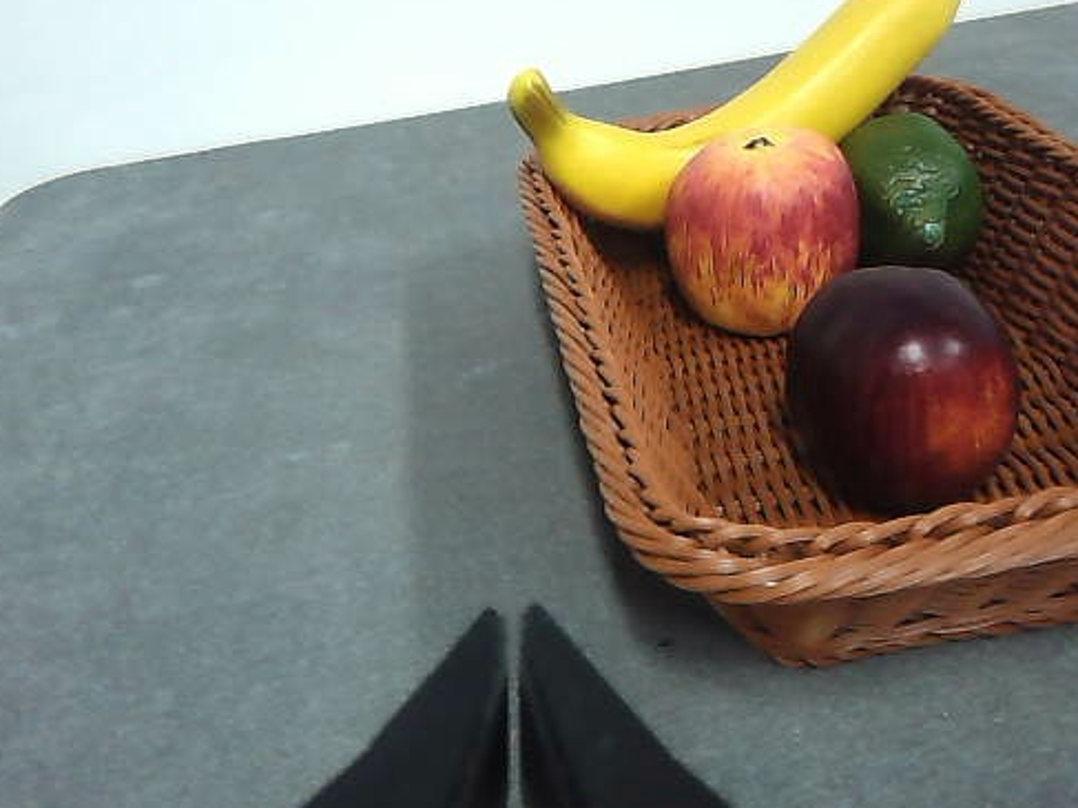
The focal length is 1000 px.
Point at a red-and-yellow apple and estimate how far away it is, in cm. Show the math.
Location: (762, 229)
Opposite edges: (748, 139), (780, 334)
Size in pixels = sqrt((780 - 748)**2 + (334 - 139)**2) = 198 px
Physical size ~ 7.0 cm
Distance from the camera = focal length * physical size / size in pixels = 1000 * 7.0 / 198 = 35.4 cm
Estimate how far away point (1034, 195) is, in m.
0.36
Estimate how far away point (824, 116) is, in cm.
40.1
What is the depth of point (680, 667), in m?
0.27
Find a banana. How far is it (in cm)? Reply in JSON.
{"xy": [804, 89], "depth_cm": 40.2}
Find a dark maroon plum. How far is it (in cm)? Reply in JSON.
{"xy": [899, 384], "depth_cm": 26.3}
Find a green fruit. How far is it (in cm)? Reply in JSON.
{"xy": [915, 187], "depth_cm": 36.8}
